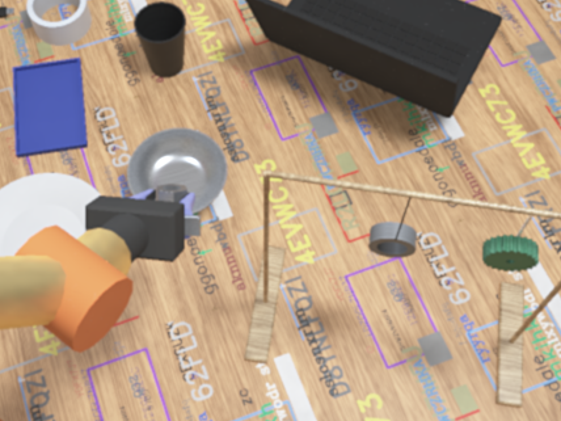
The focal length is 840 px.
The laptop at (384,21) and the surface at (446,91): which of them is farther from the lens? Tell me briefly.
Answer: The laptop at (384,21) is deeper.
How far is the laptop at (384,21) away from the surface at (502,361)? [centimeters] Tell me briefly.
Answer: About 54.8 cm apart.
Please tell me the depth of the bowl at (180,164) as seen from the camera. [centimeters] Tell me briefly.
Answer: About 120.5 cm from the camera.
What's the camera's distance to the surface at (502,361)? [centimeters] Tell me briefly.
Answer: Maybe 108.1 cm.
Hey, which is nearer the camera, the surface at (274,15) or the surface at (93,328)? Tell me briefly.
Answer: The surface at (93,328) is the nearer one.
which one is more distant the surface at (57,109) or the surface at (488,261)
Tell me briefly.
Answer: The surface at (57,109) lies farther out.
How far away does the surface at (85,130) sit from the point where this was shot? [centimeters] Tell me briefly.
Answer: 122.2 cm.
